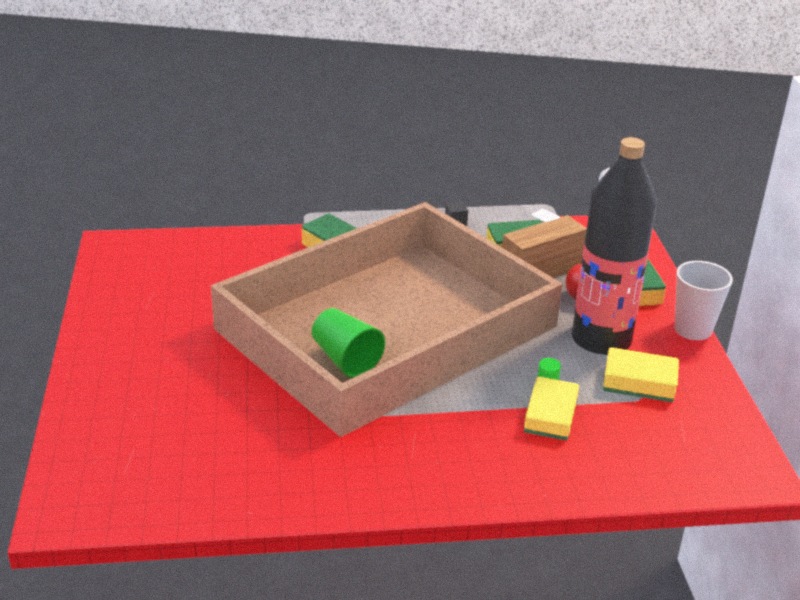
The range from the camera to the cup @ (x=699, y=298) is 159cm.
In camera coordinates, the sponge @ (x=551, y=408) has a depth of 145cm.
The bottle @ (x=615, y=253) appears at a camera distance of 151cm.
The camera is separated from the surface at (x=763, y=19) by 467cm.
Relative to the surface at (x=318, y=271), the surface at (x=364, y=67) is further back by 302cm.
The distance from the camera to the surface at (x=570, y=276) is 169cm.
The distance between the camera and the surface at (x=145, y=462) comes out to 139cm.
The camera sees the surface at (x=627, y=293) at a depth of 154cm.
